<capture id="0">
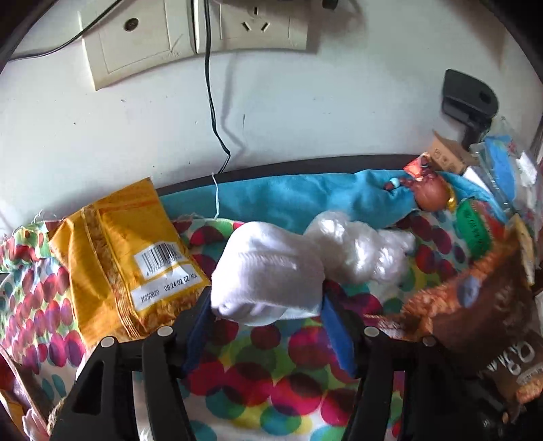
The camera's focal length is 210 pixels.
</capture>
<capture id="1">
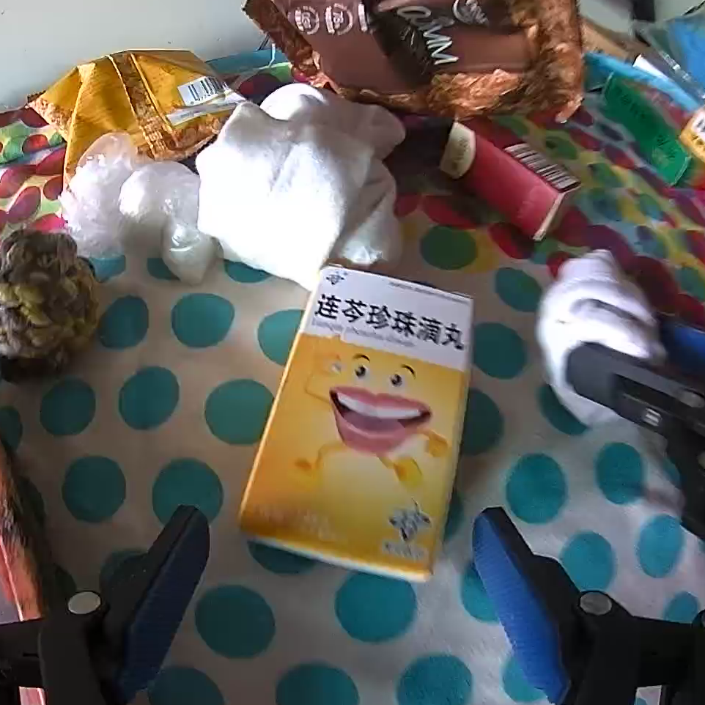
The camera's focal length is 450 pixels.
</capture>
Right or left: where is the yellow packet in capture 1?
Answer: left
